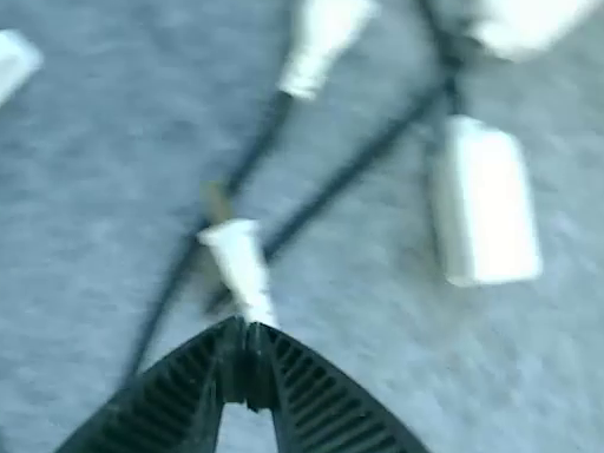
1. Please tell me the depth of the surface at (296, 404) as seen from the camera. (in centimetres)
9.9
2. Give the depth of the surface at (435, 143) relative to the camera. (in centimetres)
19.4
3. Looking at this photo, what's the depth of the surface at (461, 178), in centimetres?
17.1
